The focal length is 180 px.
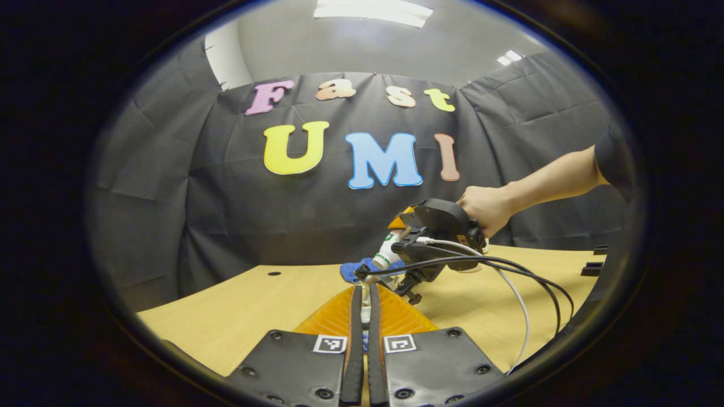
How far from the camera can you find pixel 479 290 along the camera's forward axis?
1.119ft

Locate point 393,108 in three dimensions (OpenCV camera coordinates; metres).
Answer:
(0.162, -0.664, 0.926)

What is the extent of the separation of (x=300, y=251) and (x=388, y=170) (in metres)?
0.593

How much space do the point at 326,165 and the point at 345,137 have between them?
19.5cm

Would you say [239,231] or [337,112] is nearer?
[239,231]

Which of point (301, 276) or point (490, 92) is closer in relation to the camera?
point (301, 276)

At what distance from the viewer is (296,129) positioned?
2.668 ft

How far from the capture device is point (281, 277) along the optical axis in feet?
1.930

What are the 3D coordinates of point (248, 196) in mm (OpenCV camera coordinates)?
(-566, -59, 747)

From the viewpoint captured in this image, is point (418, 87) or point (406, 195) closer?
point (406, 195)

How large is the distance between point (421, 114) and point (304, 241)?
104.0 centimetres

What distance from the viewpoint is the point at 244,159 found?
2.451ft

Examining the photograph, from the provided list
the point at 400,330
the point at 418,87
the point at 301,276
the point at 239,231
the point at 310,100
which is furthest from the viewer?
the point at 418,87

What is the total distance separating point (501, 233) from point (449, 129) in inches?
30.29

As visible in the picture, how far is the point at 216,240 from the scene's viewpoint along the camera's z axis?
2.299 ft

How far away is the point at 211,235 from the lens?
694 mm

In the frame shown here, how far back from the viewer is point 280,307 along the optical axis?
1.133ft

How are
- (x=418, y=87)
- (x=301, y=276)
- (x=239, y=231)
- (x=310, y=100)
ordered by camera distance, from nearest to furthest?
1. (x=301, y=276)
2. (x=239, y=231)
3. (x=310, y=100)
4. (x=418, y=87)

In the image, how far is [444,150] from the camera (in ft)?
3.015

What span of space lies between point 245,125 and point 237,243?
733mm

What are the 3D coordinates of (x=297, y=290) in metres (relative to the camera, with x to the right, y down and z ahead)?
(-0.208, 0.287, 0.473)

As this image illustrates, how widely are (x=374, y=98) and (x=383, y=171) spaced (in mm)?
563

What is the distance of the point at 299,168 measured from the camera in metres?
0.785
